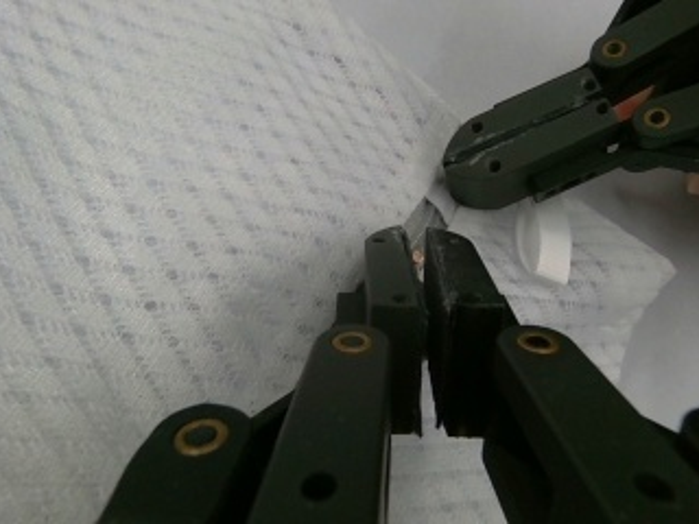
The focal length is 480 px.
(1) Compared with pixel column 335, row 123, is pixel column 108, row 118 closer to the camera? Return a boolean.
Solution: true
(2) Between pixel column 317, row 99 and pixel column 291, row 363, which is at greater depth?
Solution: pixel column 317, row 99
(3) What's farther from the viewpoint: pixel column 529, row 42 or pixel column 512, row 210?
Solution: pixel column 529, row 42
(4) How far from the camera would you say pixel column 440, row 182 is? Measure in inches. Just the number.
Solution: 5.2
